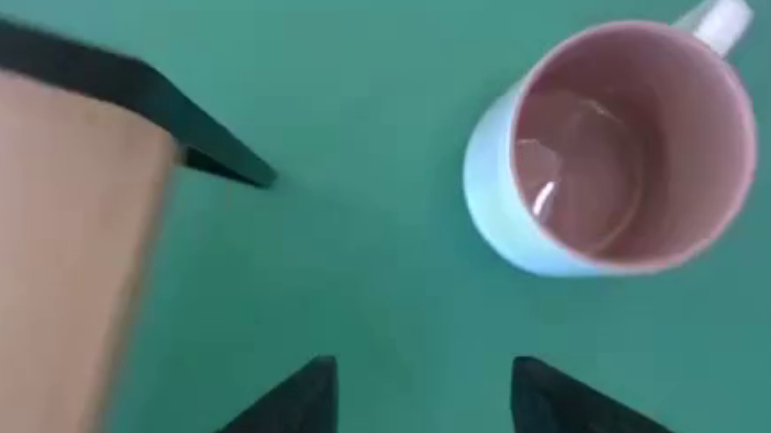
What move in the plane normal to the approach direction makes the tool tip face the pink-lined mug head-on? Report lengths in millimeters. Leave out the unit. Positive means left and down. [-111, -14]
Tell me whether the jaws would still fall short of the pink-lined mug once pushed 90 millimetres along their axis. yes
